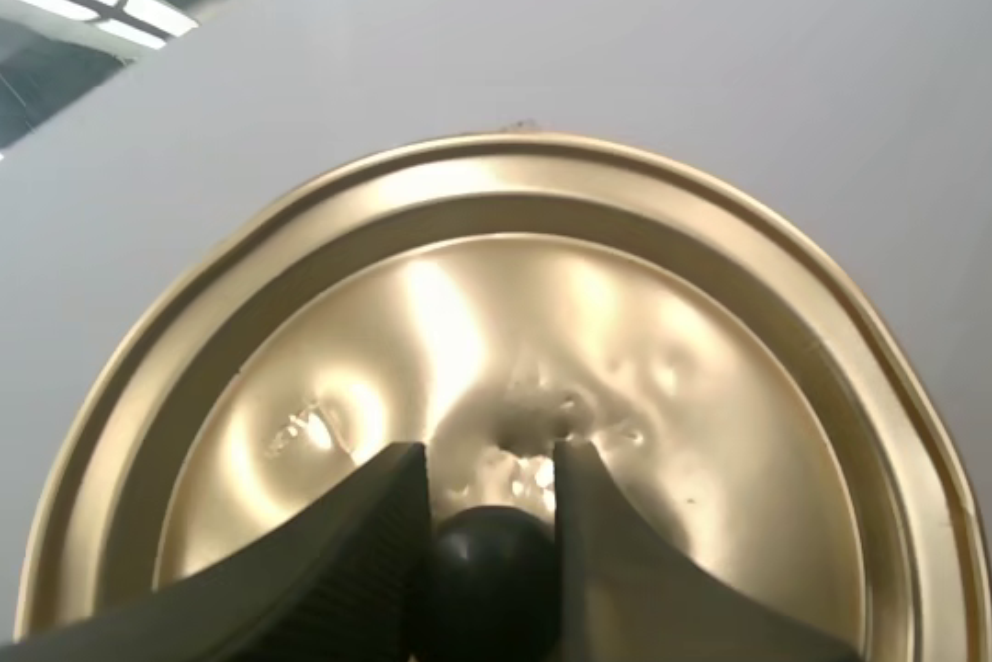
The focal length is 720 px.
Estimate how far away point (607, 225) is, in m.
0.154
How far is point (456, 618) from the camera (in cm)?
11.2
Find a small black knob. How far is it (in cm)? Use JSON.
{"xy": [484, 596], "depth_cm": 11.3}
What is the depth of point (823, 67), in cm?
48.6
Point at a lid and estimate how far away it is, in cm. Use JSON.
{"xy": [500, 296], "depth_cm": 15.5}
